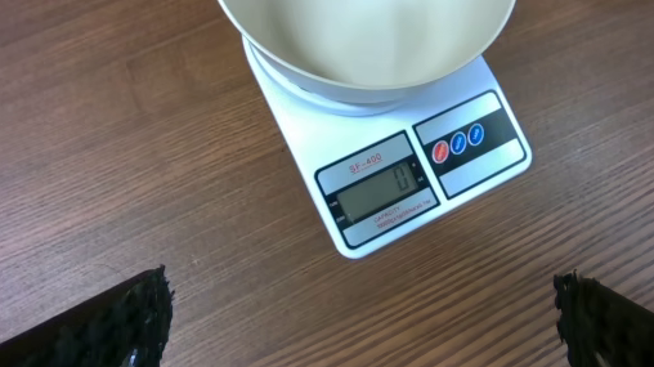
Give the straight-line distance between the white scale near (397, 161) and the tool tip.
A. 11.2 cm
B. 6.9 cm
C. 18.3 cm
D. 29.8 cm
C.
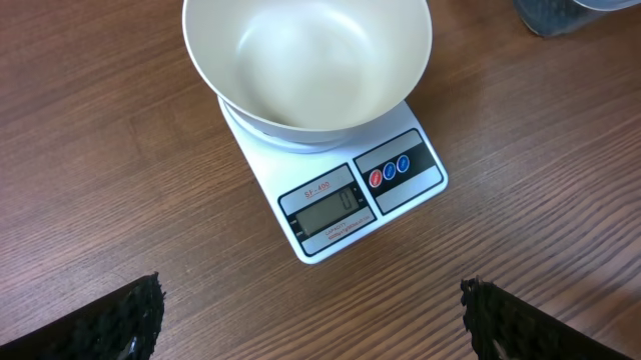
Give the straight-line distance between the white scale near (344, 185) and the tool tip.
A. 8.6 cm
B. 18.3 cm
B.
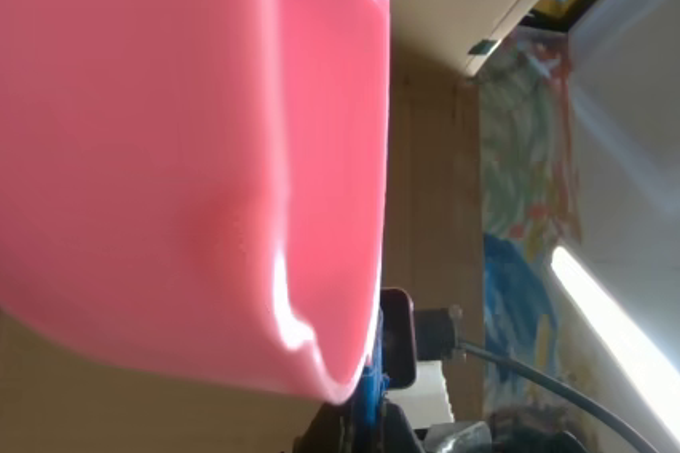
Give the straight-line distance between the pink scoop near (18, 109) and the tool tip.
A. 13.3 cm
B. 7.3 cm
B.
